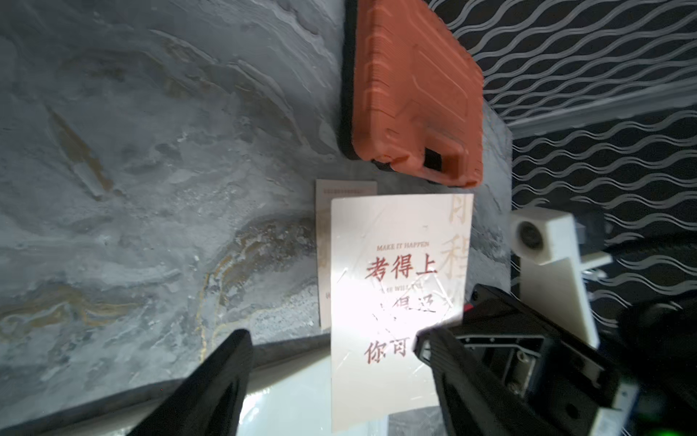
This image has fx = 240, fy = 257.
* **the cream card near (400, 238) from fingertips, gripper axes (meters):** 0.036 right, 0.003 up, 0.066 forward
